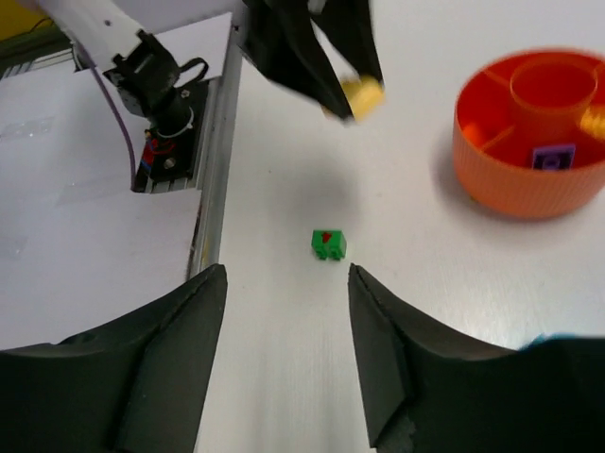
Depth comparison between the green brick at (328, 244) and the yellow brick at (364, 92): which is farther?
green brick

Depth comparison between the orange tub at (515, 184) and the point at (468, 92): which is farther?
point at (468, 92)

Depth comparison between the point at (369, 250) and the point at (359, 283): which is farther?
point at (369, 250)

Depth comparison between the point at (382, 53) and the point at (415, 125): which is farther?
point at (382, 53)

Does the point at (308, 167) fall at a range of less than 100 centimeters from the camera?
Yes

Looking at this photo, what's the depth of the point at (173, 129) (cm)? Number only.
56.4

